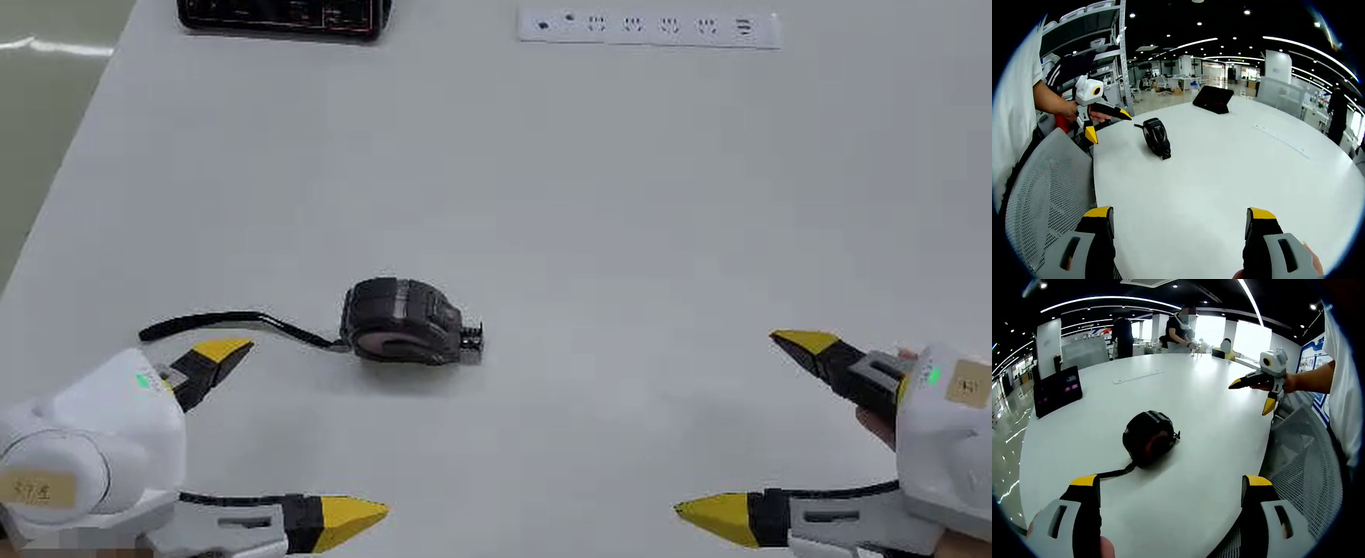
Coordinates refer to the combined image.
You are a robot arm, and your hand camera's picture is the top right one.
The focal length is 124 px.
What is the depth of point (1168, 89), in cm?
444.1
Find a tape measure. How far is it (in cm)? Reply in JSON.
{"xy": [1157, 136], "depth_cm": 29.0}
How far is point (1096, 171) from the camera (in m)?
0.27
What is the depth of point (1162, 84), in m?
4.48
